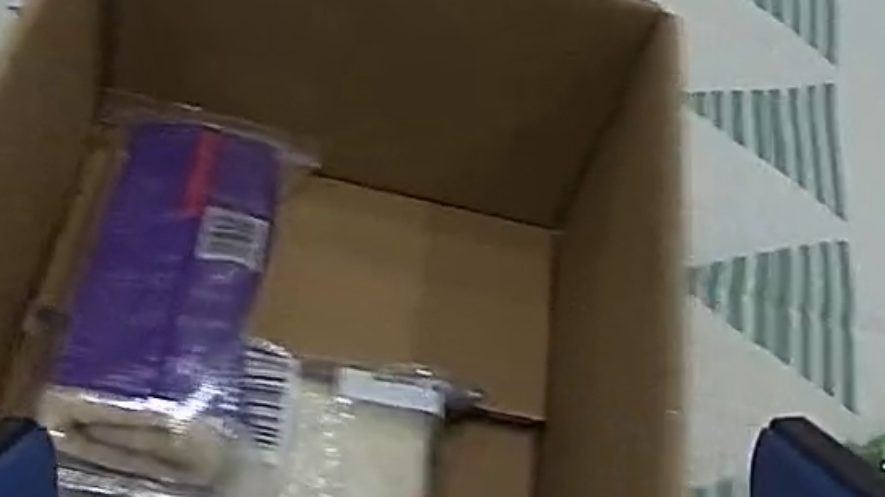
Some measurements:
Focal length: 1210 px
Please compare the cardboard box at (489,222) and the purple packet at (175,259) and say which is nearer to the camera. The purple packet
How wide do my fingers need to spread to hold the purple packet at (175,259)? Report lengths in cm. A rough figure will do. 4cm
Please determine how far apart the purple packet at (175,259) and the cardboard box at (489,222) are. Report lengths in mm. 110mm
